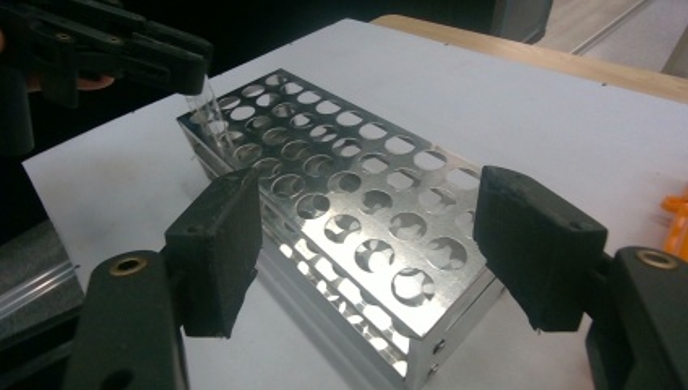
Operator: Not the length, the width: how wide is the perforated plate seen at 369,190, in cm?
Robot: About 10 centimeters
